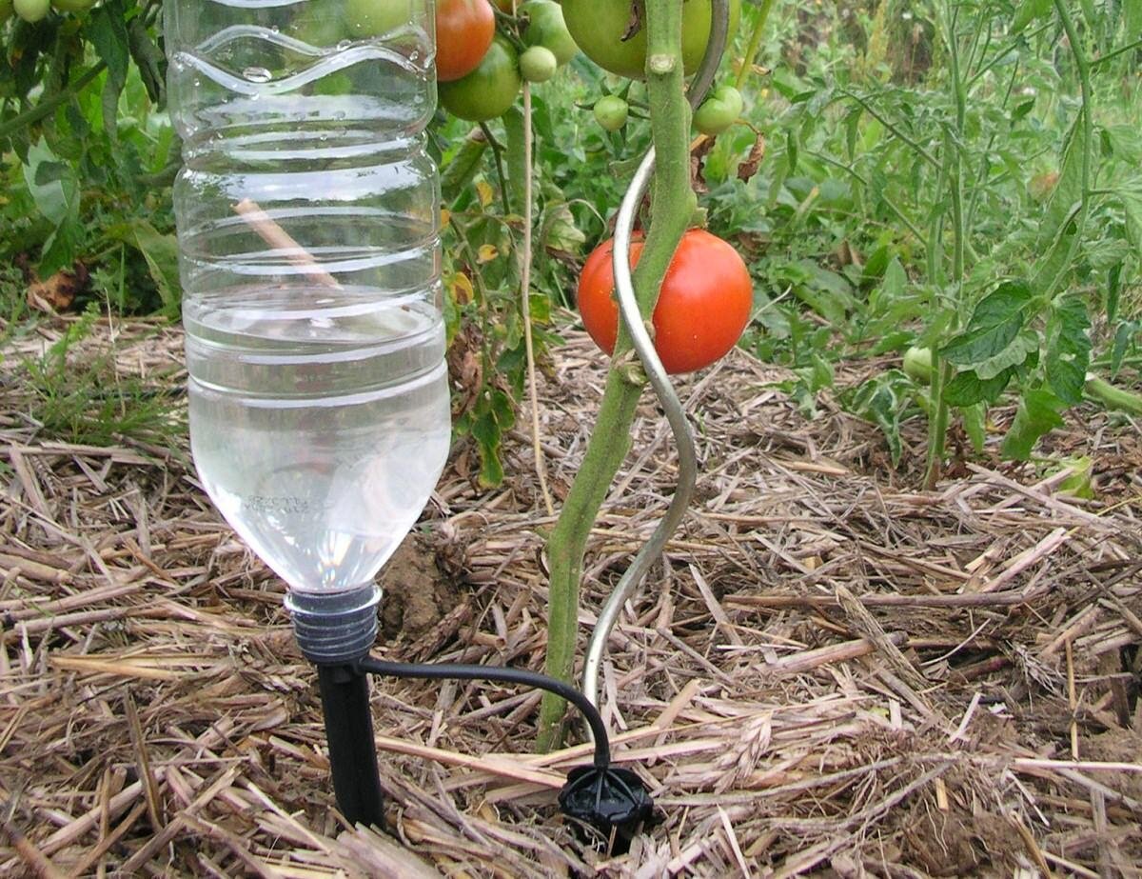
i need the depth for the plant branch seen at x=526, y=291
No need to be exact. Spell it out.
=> eighty-five centimetres
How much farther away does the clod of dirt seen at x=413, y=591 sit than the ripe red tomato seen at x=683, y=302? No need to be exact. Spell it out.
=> seventeen centimetres
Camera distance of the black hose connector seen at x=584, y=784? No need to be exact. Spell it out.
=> sixty-six centimetres
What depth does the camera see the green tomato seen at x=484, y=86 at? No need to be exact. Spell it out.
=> seventy-three centimetres
